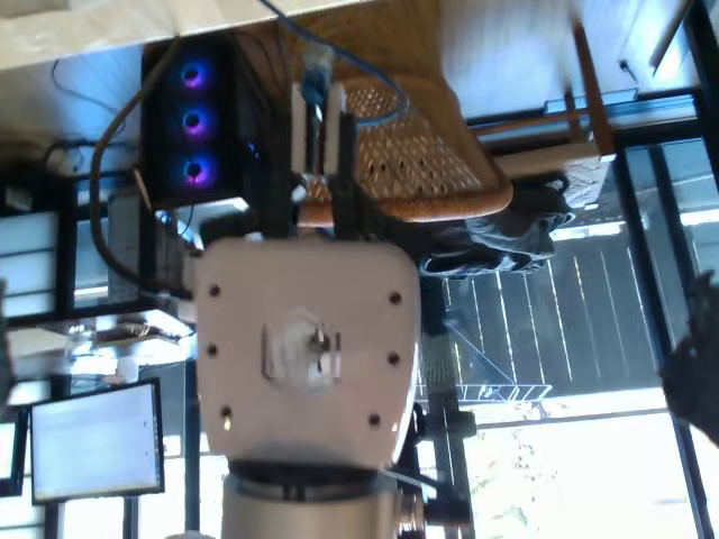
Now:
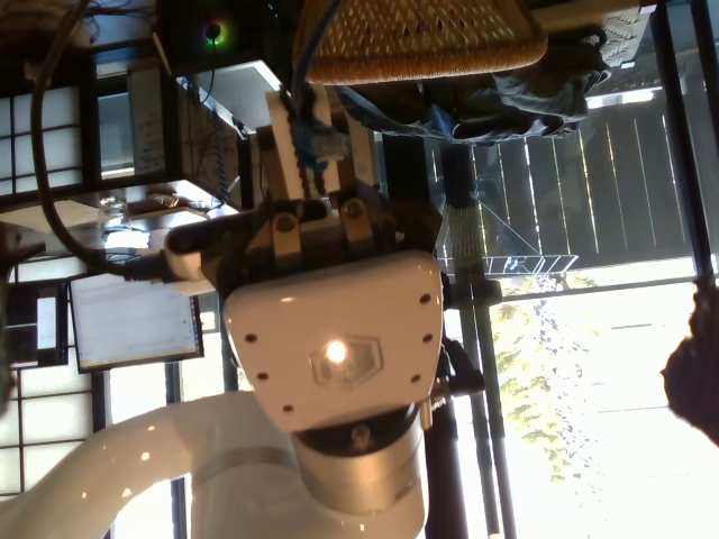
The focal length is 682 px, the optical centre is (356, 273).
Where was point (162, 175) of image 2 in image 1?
[134, 305]
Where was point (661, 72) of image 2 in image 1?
[623, 208]
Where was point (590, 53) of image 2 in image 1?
[554, 197]
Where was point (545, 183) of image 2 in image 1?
[517, 314]
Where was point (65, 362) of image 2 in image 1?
[19, 492]
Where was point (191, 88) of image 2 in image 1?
[170, 221]
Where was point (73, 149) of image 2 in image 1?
[47, 273]
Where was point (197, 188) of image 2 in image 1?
[169, 317]
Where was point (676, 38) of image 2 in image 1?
[636, 178]
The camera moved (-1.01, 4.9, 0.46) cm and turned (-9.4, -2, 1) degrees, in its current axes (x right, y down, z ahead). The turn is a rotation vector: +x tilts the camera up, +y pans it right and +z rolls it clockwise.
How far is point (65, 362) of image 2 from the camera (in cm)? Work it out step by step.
Same point in image 1: (19, 492)
Lens distortion: small
Corrected for the turn = (19, 492) rotated by (9.4, 2, -1) degrees = (63, 377)
Shift in y = 377 - 362 = 15 px
Pixels from centre = 377 - 273 = 104 px
Depth = (focal length * move down - pixels from centre * move ahead) / shift = (682 * 4.9 - 104 * 0.46) / 15 = (3341.8 - 47.84) / 15 = 3293.96 / 15 = 219.6 cm
